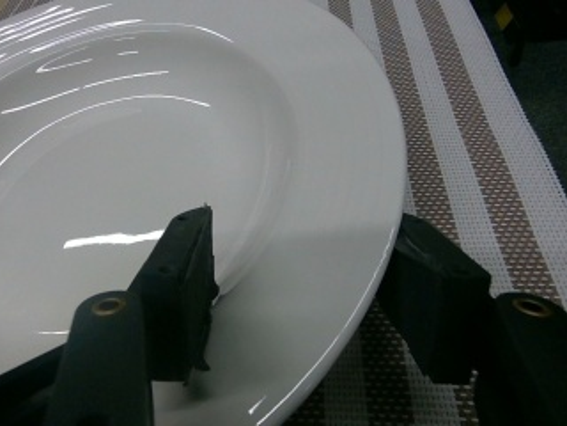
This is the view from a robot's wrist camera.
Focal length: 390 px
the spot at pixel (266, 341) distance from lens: 73 millimeters
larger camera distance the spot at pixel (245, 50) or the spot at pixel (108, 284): The spot at pixel (245, 50)
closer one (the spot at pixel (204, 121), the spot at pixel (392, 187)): The spot at pixel (392, 187)
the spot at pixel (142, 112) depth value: 169 millimeters
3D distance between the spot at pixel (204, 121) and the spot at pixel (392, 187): 99 millimeters
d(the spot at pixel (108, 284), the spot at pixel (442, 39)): 184 millimeters
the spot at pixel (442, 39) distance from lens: 190 millimeters
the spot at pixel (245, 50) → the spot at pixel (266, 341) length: 118 millimeters
